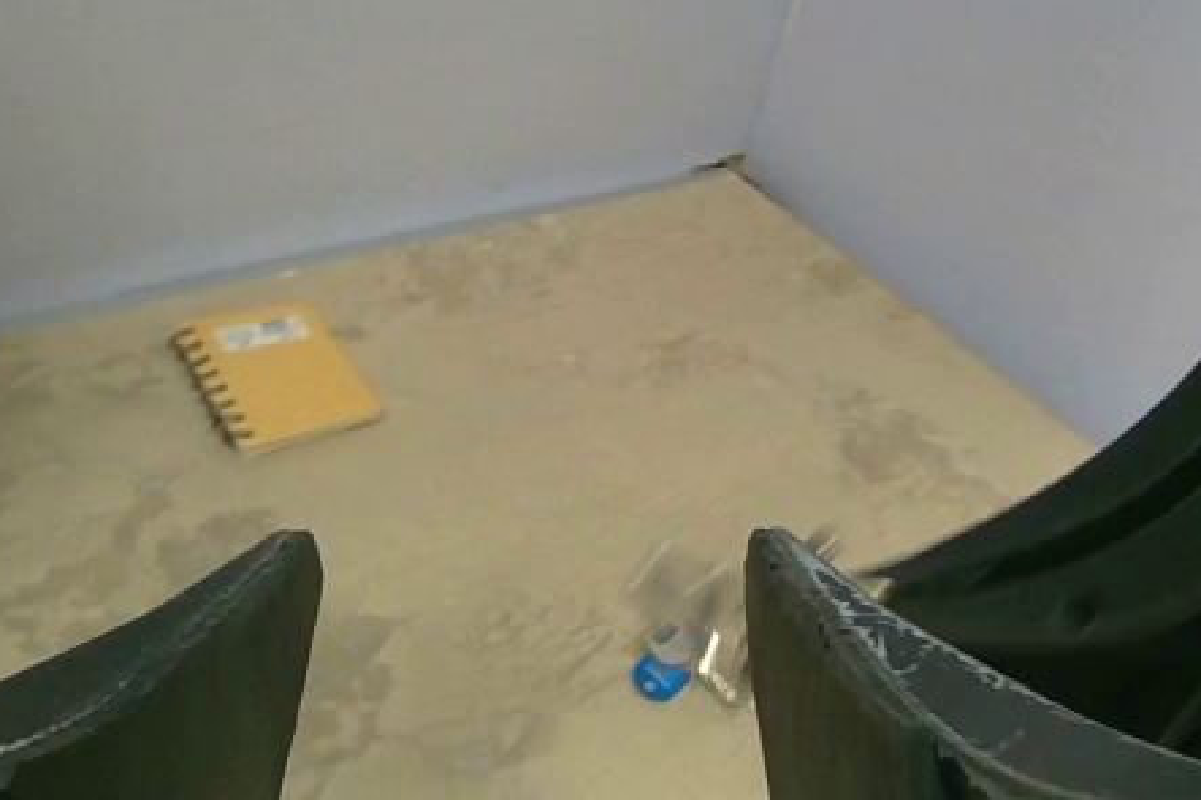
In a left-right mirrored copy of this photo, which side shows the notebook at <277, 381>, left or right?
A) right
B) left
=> A) right
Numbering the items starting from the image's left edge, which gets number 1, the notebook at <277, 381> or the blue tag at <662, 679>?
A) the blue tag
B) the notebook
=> B) the notebook
